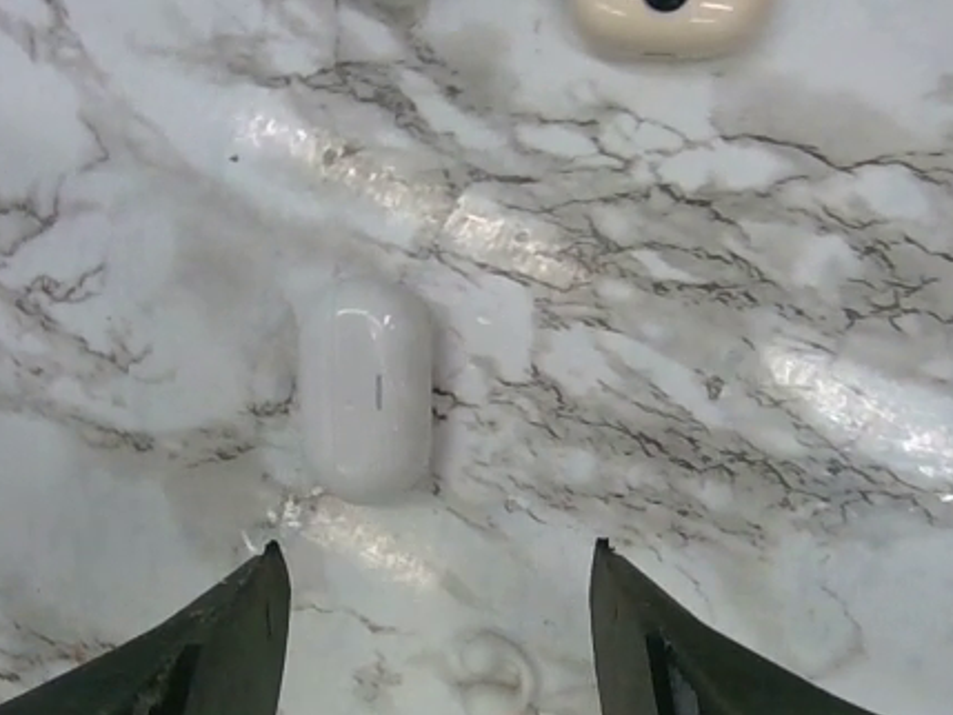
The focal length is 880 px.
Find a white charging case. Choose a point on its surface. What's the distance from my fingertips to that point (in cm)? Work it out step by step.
Where the fingertips would meet: at (436, 577), depth ≈ 14.9 cm
White charging case: at (365, 336), depth ≈ 25.3 cm
Ahead = object depth − fingertip depth = 25.3 − 14.9 = 10.4 cm
Right of the fingertips ≈ -2.5 cm
Down from the fingertips ≈ -5.6 cm
Total distance = √(ahead² + right² + down²) = √(10.4² + (-2.5)² + (-5.6)²) = 12.1 cm
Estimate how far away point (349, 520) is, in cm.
28.1
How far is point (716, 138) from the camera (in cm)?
25.0
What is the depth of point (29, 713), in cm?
8.3
